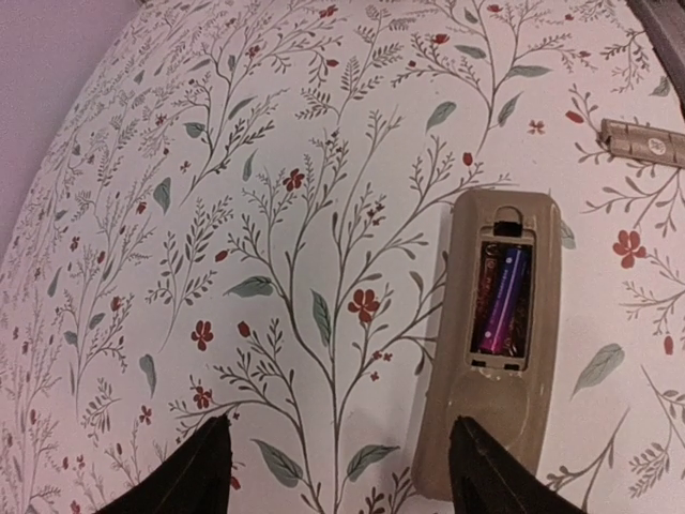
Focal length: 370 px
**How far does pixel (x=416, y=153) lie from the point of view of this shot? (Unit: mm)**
Approximately 190 mm

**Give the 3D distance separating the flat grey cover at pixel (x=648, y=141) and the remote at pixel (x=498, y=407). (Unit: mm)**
Approximately 162 mm

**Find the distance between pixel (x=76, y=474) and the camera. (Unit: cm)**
Approximately 19.3 cm

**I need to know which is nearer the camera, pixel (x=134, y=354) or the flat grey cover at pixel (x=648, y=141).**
The flat grey cover at pixel (x=648, y=141)

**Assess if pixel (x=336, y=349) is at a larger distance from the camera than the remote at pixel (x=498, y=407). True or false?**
True

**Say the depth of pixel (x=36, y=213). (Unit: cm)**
Approximately 35.0 cm

